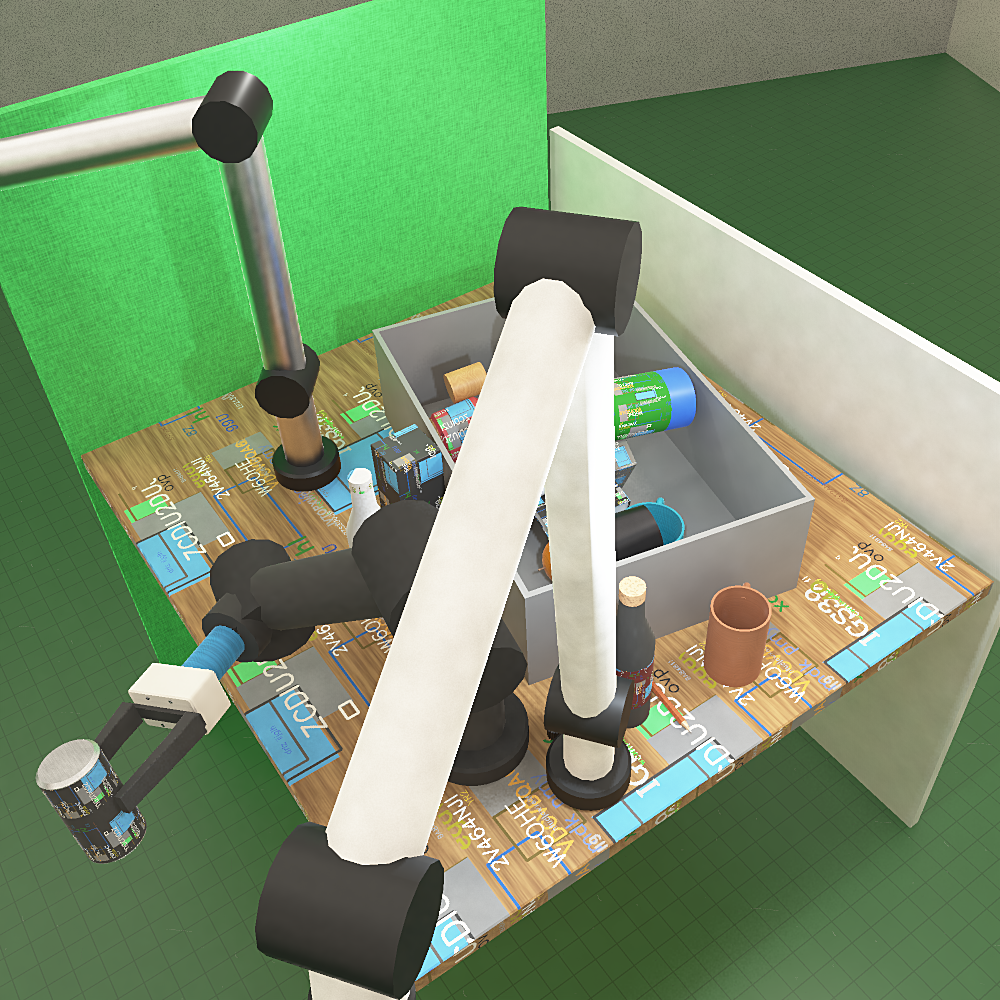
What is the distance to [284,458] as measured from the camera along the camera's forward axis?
1.709m

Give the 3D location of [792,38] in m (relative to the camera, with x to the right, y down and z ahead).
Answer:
(1.097, -1.731, 4.150)

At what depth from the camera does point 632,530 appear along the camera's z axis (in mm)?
1409

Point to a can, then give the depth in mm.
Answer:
(90, 801), 1100 mm

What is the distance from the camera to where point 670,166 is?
12.425 feet

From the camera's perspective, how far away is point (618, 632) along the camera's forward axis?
1266 mm

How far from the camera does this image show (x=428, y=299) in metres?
2.030

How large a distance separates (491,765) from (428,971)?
0.238 m

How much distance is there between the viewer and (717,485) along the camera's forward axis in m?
1.638

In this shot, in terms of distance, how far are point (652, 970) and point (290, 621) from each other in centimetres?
97.8

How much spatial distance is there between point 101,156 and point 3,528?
5.149 feet

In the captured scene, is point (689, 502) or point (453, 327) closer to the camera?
point (689, 502)

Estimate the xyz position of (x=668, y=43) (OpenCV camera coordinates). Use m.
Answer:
(0.616, -1.669, 4.046)

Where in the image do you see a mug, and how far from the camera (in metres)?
(733, 646), 1.351 metres

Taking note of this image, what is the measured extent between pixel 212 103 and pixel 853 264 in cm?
246.6

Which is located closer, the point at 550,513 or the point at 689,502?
the point at 550,513

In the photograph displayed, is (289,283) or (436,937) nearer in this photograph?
(436,937)

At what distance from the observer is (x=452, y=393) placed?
1.690 meters

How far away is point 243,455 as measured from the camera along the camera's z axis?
177.2 centimetres
